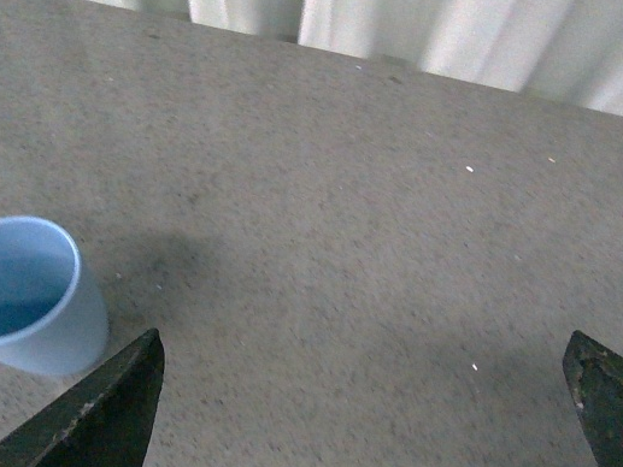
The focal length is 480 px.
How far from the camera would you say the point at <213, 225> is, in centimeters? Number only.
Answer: 42.0
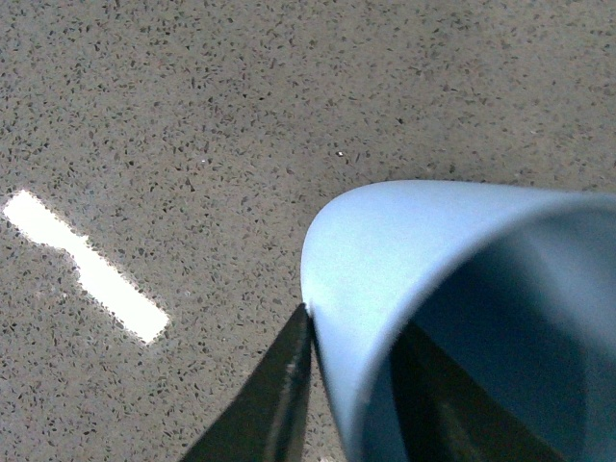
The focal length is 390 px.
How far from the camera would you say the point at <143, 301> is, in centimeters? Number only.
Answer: 18.5
